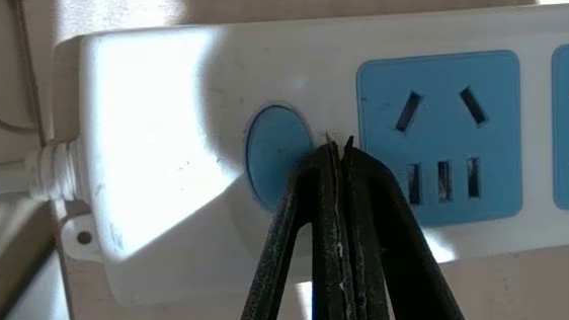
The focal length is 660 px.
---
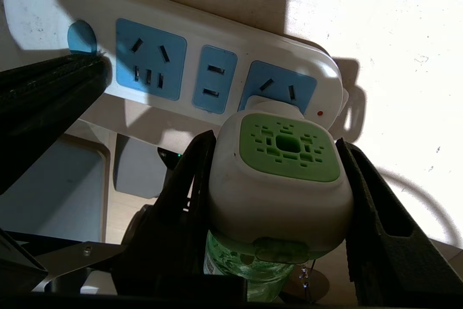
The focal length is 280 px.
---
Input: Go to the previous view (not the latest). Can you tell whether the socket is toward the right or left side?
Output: right
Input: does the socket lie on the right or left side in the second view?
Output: left
